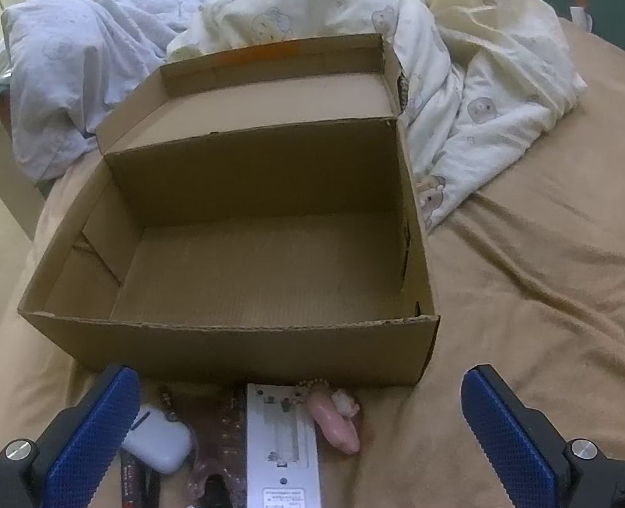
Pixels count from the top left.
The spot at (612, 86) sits 535 mm from the camera.
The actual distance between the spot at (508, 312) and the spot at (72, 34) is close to 711 mm.
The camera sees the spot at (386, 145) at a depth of 307 mm.
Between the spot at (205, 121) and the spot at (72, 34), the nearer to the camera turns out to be the spot at (205, 121).
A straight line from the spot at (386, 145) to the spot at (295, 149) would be 76 mm long.
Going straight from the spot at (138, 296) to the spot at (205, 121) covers 180 mm.
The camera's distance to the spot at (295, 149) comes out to 317 mm.
